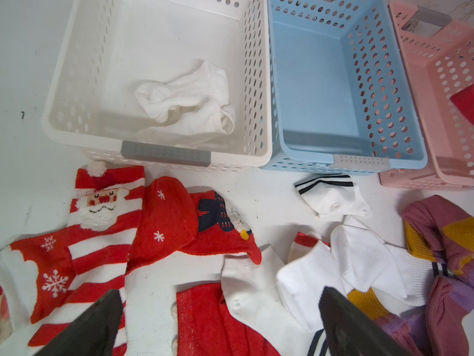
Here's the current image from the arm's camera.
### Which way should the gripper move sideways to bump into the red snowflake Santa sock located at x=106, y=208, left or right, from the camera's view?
Left.

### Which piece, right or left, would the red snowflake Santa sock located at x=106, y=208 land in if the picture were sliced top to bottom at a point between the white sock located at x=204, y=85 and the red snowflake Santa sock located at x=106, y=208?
Left.

